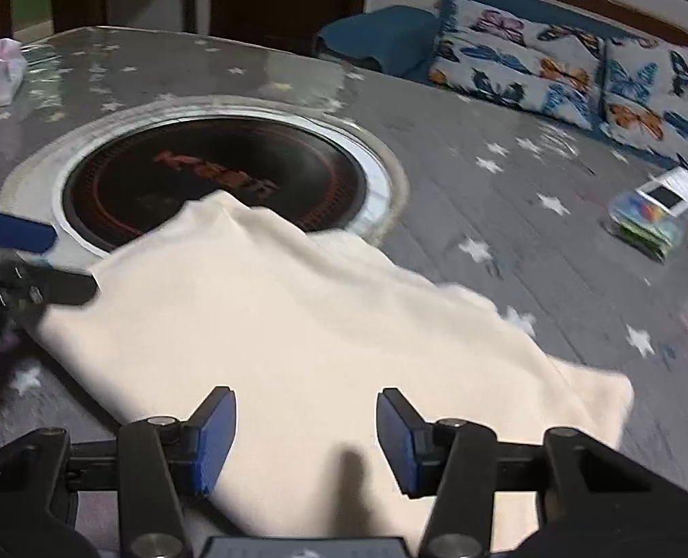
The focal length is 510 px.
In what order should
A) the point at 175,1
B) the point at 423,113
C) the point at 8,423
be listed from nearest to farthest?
1. the point at 8,423
2. the point at 423,113
3. the point at 175,1

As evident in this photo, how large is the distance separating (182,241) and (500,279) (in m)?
0.193

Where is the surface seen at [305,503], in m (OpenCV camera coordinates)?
(-0.013, 0.081, 0.171)

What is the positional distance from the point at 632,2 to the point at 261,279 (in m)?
2.521

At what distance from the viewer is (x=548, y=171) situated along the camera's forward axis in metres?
0.456

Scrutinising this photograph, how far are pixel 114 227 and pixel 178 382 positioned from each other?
16.4cm

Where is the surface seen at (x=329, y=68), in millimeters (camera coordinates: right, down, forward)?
(-15, -272, 617)

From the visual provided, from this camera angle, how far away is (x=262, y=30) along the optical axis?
2.449 metres

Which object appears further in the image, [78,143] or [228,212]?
[78,143]

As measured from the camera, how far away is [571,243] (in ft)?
1.180

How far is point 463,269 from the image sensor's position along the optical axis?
0.315m

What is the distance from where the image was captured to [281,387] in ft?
0.683

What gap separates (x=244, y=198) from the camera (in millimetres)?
359

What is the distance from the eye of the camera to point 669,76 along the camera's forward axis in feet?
4.880

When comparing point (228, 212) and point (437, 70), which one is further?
point (437, 70)

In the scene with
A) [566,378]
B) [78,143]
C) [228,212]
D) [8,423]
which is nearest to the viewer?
[8,423]

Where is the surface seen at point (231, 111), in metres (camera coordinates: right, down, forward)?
(-0.110, -0.167, 0.479)

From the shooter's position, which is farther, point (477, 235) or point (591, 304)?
point (477, 235)

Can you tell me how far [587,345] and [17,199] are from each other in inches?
15.96

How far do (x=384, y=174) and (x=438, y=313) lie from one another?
0.193 m

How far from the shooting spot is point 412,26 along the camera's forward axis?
1.538 metres

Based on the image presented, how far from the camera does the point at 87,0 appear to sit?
1863 millimetres

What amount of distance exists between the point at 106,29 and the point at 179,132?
518 millimetres
